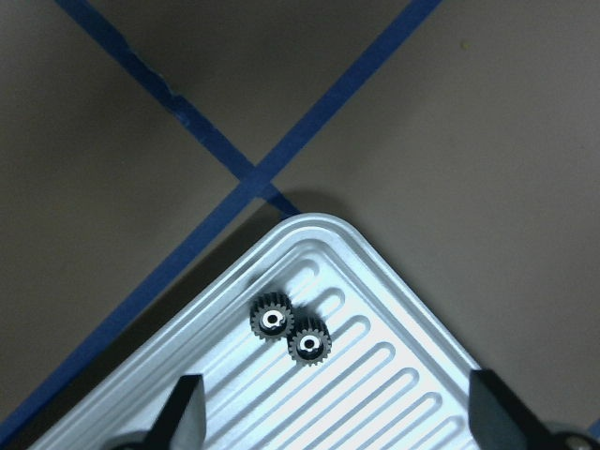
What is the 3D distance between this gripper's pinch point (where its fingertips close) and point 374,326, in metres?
0.066

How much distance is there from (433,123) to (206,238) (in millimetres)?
121

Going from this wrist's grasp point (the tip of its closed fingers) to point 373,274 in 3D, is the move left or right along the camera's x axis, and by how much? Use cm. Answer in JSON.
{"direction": "right", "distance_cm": 2.3}

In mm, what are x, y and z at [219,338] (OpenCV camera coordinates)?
(-41, 57, 218)

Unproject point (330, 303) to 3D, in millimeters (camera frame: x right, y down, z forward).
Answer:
(14, 39, 218)

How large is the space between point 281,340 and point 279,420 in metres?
0.045

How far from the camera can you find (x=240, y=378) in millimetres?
223

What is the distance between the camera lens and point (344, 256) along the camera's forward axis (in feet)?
0.688

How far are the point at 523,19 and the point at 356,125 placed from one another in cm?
9.0

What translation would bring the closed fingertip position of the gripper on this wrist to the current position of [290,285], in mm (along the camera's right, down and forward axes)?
(-18, -28, 54)

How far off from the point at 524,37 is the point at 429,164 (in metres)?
0.071

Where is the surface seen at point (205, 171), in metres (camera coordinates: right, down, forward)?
(-0.045, -0.025, 0.203)

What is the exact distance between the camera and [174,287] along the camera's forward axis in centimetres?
21.4

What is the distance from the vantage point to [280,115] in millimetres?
201

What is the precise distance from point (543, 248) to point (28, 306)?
0.257 meters

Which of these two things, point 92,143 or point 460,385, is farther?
point 460,385

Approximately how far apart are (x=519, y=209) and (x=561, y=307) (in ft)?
0.195

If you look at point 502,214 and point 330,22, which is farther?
point 502,214

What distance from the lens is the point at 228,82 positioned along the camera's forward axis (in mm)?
196

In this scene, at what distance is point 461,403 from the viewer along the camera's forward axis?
9.16 inches

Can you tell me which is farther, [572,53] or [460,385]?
[460,385]

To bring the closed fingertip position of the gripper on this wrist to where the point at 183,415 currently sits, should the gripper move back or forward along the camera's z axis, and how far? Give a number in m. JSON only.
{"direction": "back", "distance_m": 0.040}

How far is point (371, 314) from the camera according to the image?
22.0 cm

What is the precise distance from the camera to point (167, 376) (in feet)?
0.720

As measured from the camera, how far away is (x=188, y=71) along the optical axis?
0.195 meters
